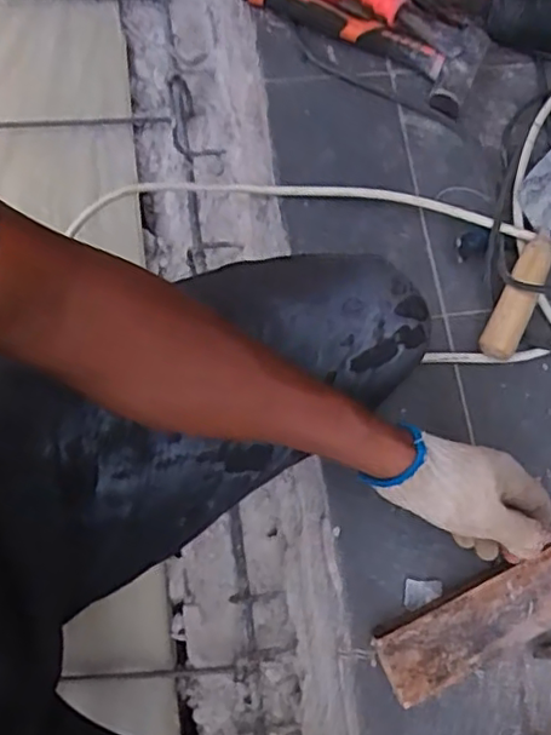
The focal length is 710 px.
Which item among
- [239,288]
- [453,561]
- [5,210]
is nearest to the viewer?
[5,210]

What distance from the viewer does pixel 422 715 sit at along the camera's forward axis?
581 mm

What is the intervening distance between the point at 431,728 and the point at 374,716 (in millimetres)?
49

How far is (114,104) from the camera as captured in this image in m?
0.889

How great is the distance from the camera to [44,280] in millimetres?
400

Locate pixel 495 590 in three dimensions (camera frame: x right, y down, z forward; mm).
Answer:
(183, 185, 567)

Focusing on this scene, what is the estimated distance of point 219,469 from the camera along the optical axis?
20.25 inches

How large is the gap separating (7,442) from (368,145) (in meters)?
0.460

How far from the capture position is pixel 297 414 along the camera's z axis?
47.2 cm

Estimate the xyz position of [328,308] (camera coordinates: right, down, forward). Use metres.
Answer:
(0.042, -0.044, 0.527)

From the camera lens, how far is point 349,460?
1.632ft

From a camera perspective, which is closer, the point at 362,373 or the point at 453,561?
the point at 362,373

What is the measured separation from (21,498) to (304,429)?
18.6cm

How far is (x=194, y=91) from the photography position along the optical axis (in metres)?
0.855

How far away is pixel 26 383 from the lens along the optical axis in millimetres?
487

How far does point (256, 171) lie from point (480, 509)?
0.438 metres

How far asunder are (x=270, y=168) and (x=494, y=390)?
0.323 m

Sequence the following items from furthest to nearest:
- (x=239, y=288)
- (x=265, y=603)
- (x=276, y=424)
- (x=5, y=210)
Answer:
(x=265, y=603) > (x=239, y=288) > (x=276, y=424) > (x=5, y=210)

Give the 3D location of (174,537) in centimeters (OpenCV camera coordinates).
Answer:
(-7.0, 12.2, 51.9)

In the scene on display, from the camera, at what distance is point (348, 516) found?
2.086ft

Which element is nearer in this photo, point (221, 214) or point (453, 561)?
point (453, 561)

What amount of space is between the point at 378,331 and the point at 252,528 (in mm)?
306

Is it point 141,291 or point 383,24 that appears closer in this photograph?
point 141,291
